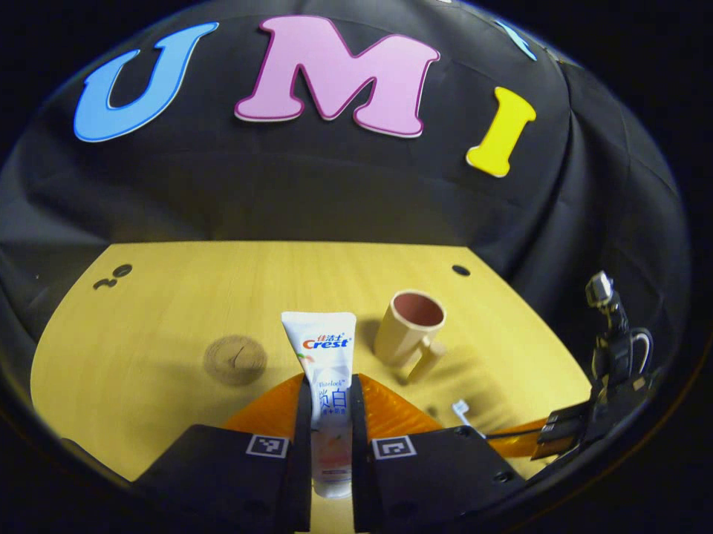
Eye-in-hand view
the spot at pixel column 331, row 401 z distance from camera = 4.3 inches
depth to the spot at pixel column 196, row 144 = 12.1 inches
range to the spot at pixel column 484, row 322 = 15.9 inches
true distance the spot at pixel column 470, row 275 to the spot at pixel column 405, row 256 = 7.0 inches
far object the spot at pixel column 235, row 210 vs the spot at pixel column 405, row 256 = The spot at pixel column 405, row 256
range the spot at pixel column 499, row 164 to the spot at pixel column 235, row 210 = 25.8 inches
